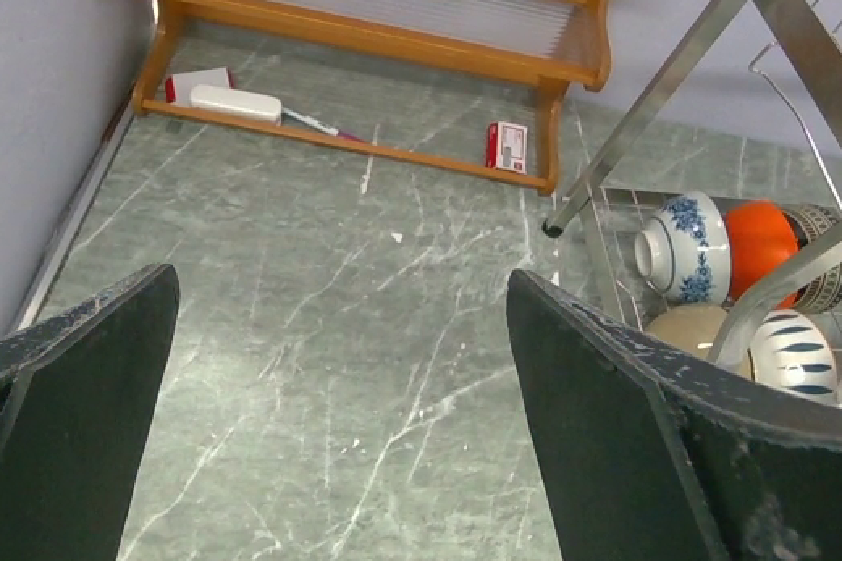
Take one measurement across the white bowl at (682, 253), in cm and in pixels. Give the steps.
Real size ≈ 8.5 cm
Opposite edges: (635, 247), (729, 247)
Apparent size = 729 - 635 = 94 px
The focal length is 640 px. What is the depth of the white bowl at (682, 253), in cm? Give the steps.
Depth = focal length · real size / apparent size = 640 · 8.5 / 94 = 57.9 cm
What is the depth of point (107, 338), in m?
0.110
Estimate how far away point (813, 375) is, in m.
0.514
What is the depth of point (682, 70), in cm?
50.4
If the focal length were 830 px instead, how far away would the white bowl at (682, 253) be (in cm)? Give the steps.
Depth = focal length · real size / apparent size = 830 · 8.5 / 94 = 75.1 cm
